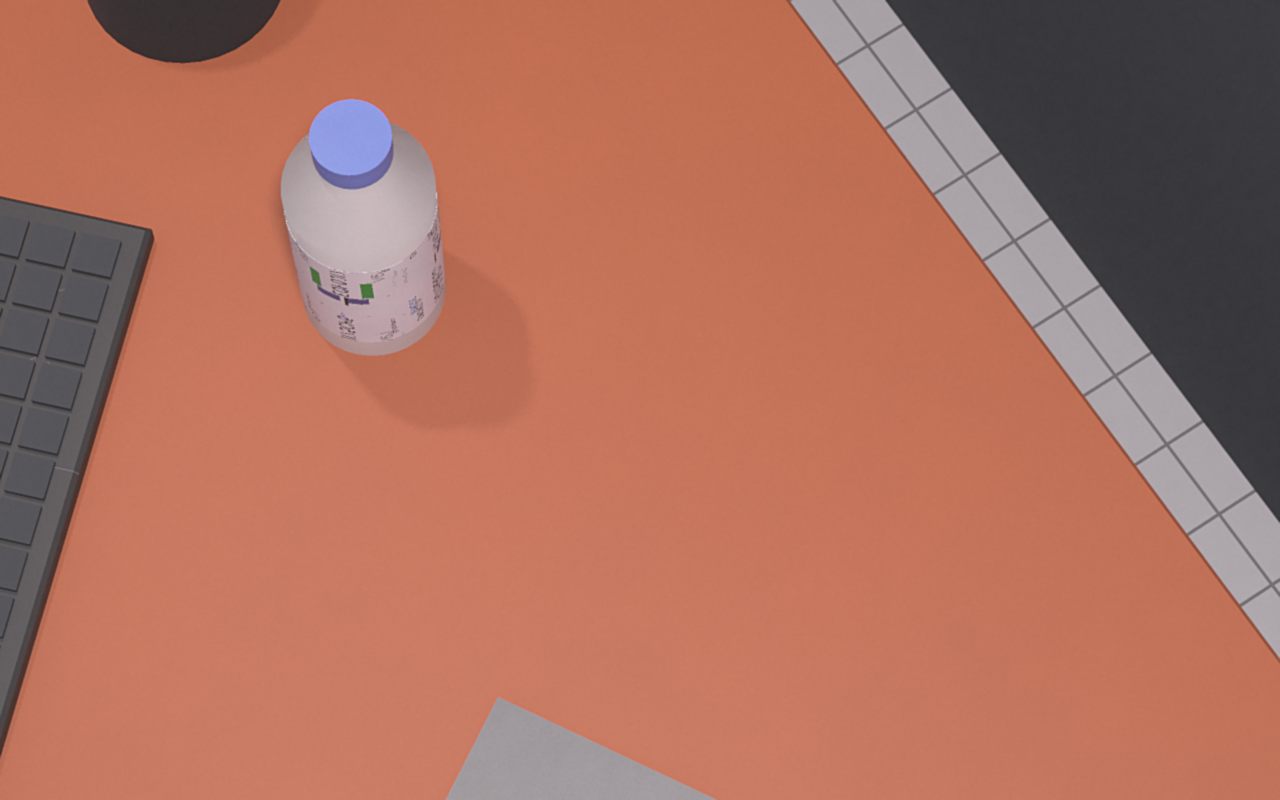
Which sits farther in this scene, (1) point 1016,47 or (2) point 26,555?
(1) point 1016,47

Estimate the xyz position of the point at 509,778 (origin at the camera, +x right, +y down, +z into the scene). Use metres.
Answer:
(-0.050, 0.144, 1.350)

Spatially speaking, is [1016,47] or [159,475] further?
[1016,47]

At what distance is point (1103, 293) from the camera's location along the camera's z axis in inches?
82.16

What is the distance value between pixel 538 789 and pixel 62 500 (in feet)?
0.712

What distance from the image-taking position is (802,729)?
1.363m

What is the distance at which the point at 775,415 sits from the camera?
1406 millimetres

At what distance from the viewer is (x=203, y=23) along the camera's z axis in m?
1.424

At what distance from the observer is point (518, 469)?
54.99 inches

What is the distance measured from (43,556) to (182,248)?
14.3 cm

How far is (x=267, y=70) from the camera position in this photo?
4.771 ft

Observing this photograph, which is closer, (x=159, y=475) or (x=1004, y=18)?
(x=159, y=475)

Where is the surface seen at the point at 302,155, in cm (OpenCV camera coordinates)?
(-12.5, -9.1, 131.3)

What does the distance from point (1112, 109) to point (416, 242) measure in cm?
69.0

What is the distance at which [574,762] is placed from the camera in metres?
1.353

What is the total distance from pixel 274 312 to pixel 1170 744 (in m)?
0.392

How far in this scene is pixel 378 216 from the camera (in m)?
1.305
